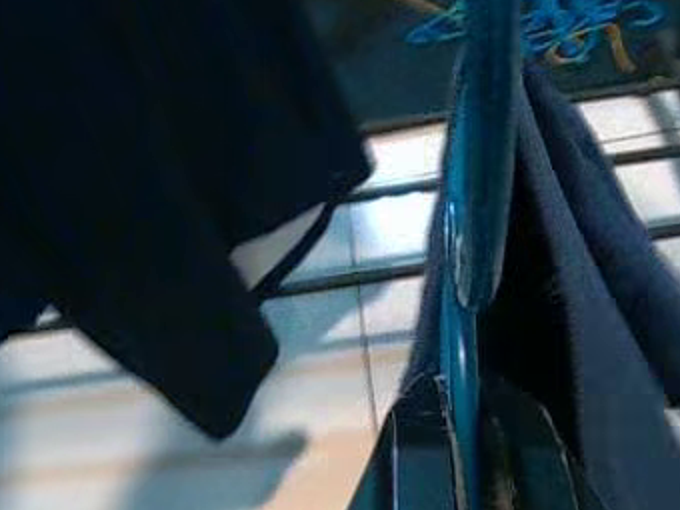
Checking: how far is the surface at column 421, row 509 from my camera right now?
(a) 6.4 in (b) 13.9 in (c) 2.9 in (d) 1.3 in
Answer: c
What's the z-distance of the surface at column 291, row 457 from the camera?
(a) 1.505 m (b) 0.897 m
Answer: b
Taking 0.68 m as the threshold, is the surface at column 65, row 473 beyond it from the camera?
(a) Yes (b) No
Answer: a
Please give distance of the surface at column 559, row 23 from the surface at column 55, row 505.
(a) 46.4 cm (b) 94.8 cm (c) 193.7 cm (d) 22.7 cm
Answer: b
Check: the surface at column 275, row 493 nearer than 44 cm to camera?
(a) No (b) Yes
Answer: a
